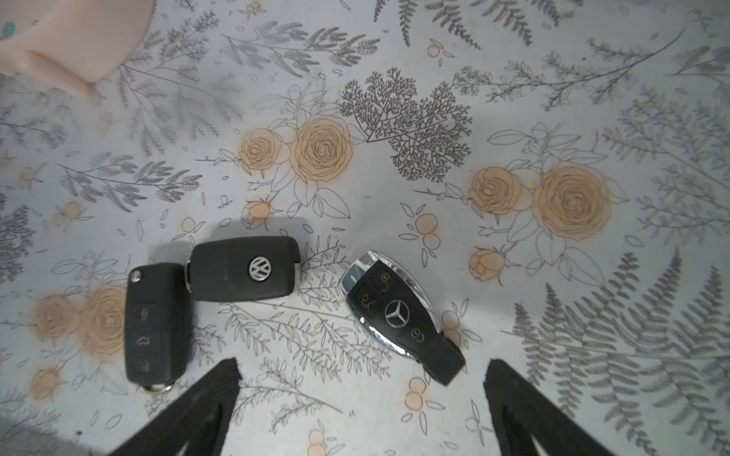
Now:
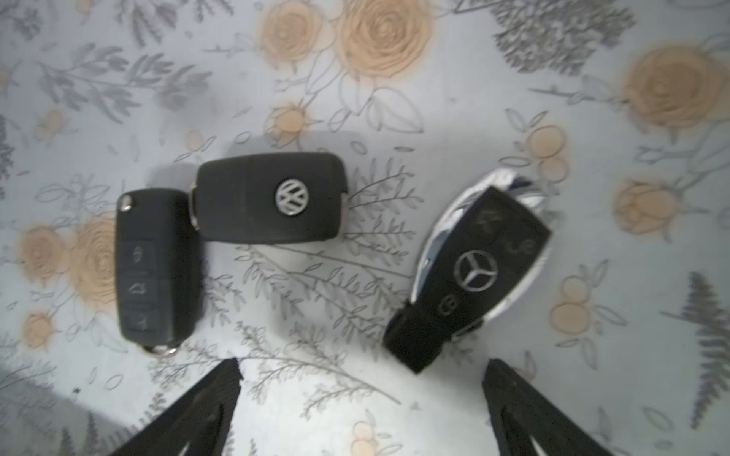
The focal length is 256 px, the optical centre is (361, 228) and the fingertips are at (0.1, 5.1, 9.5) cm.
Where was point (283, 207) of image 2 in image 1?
[254, 276]
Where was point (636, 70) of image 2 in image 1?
[474, 180]
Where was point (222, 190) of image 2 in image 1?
[211, 265]
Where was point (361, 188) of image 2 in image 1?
[310, 256]
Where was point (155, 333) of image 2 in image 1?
[156, 374]
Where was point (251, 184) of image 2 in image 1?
[232, 260]
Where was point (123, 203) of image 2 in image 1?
[133, 276]
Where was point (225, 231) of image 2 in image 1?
[212, 294]
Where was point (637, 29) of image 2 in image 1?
[472, 156]
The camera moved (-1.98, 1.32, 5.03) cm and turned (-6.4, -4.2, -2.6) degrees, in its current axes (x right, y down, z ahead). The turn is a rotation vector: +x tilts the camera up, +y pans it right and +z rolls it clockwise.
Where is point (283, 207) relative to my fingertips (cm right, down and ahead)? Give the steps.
Same point in image 1: (254, 276)
Lens distortion: small, but non-square pixels can throw off triangulation
Depth ≈ 9.6 cm
Right of the camera = (x - centre x) · depth / focal length = (283 - 361) · 9.6 / 256 = -2.9 cm
Down from the camera = (y - centre y) · depth / focal length = (207 - 228) · 9.6 / 256 = -0.8 cm
Offset = (right, down, depth) - fingertips = (-2.9, -0.8, 9.6) - (0.1, 5.1, 9.5) = (-3.0, -5.9, 0.1) cm
Is that point where the fingertips would close? no
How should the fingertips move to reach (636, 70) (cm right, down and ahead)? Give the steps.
Same point in image 1: (474, 180)
Lens distortion: small
Corrected for the turn = (474, 180) rotated by (6.4, 4.2, 2.6) degrees = (504, 153)
Parallax in x = 504 - 636 = -132 px
Pixels from centre = 504 - 361 = 143 px
Depth = (focal length · move right - pixels from centre · move ahead) / parallax = (256 · (-1.98) - 143 · 5.03) / (-132) = (-506.88 - 719.29) / (-132) = -1226.17 / (-132) = 9.3 cm
Right of the camera ≈ 10.1 cm
Down from the camera ≈ -5.4 cm
Offset = (right, down, depth) - fingertips = (10.1, -5.4, 9.3) - (0.1, 5.1, 9.5) = (10.0, -10.5, -0.2) cm
Is that point where the fingertips would close? no
